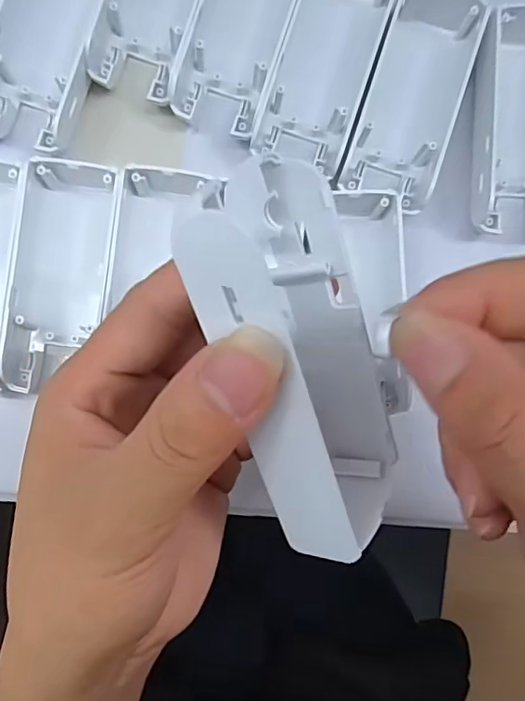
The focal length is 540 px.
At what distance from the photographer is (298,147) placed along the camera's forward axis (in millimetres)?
289

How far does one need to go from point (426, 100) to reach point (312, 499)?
239mm

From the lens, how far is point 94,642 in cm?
14.4

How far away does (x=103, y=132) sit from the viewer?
0.939 ft

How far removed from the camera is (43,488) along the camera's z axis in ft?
0.500

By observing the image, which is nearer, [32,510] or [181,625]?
[32,510]

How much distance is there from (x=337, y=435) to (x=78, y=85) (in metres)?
0.210

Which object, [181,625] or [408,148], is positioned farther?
[408,148]

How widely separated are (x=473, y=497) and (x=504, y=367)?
1.40 inches

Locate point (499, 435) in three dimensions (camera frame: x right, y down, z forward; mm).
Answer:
(52, 19, 118)

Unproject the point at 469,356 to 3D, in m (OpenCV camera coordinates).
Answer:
(0.047, 0.002, 0.124)

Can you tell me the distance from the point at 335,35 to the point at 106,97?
12.4 centimetres

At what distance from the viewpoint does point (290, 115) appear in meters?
0.285

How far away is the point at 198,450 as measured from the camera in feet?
0.410

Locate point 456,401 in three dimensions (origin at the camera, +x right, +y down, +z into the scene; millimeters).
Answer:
(44, 12, 124)

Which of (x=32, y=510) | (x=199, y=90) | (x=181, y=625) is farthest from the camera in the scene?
(x=199, y=90)

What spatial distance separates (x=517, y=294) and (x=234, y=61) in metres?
0.222

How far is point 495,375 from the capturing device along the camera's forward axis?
12.1 centimetres

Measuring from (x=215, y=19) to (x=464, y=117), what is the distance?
0.139 metres

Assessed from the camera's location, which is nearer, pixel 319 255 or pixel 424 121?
pixel 319 255

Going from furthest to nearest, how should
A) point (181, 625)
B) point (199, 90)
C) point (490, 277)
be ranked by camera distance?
1. point (199, 90)
2. point (181, 625)
3. point (490, 277)

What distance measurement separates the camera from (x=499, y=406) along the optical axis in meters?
0.119

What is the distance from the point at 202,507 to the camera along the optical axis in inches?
7.34
